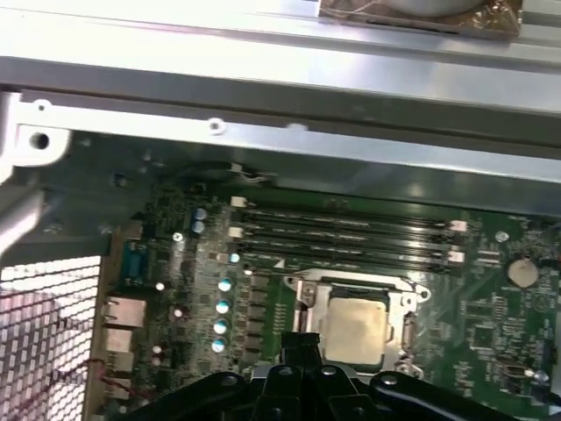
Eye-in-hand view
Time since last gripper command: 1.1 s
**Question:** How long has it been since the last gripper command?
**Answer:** 1.1 s

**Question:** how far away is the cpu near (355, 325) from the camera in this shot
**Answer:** 23.4 cm

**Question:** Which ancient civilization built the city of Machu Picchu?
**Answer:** The Inca built Machu Picchu.

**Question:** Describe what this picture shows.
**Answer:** A black gripper reaches over a computer motherboard inside a metal case, with a processor in its socket and memory slots nearby.

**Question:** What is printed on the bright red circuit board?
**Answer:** The circuit board is green, not red.

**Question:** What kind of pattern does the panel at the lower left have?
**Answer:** It has a grid-like mesh pattern with many small openings.

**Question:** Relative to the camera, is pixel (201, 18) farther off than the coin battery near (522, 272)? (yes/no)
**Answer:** yes

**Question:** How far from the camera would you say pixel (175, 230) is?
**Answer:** 24.5 cm

